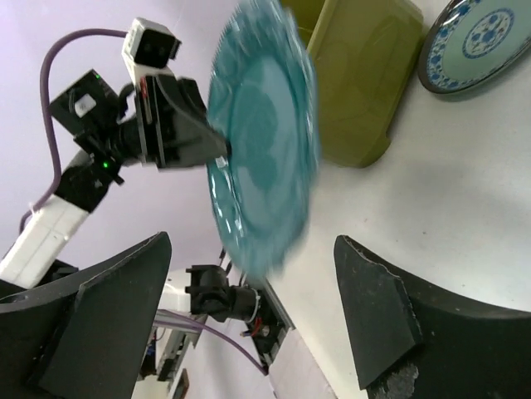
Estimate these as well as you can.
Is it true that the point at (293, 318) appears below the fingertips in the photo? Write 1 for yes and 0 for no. 1
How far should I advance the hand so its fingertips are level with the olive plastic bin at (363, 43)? 12.3 in
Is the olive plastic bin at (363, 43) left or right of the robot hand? right
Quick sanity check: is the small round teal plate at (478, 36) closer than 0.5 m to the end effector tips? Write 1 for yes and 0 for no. 1
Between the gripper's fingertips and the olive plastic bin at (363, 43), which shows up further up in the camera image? the olive plastic bin at (363, 43)
